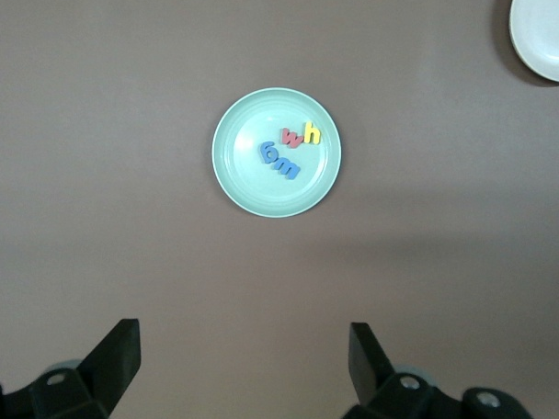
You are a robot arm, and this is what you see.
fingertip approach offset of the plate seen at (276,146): 42 centimeters
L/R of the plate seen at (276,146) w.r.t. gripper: Right
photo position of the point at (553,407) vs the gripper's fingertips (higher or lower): Lower
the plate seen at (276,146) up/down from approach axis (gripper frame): Up by 12 centimeters
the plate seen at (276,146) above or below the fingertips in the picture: Above
